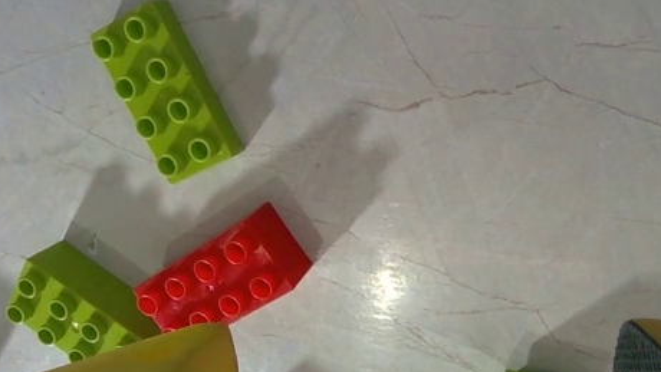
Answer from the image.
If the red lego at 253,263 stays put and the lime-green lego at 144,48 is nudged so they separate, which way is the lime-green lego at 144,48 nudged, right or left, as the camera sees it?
Left
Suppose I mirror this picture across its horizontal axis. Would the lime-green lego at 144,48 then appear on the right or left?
Left
